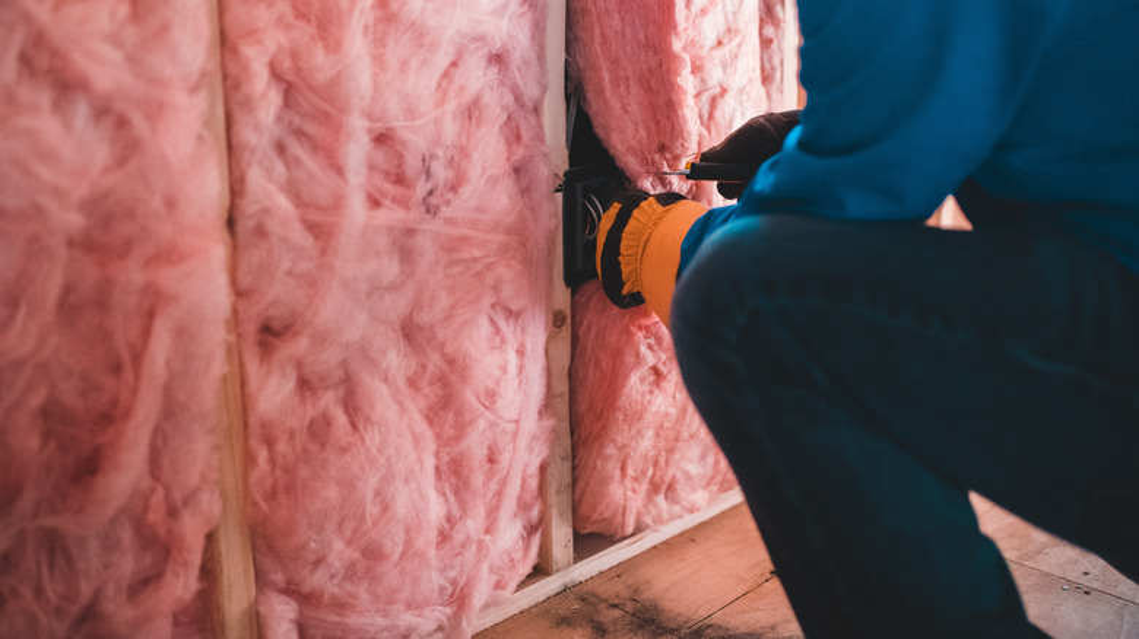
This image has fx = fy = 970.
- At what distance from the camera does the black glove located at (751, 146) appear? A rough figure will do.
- 131cm.
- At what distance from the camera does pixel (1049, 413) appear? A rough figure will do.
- 84cm.
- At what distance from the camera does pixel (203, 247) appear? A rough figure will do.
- 103cm.
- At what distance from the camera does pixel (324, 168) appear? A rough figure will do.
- 111cm.
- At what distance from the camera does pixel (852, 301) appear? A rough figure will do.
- 89cm.
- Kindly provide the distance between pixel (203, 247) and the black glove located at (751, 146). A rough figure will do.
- 71cm.
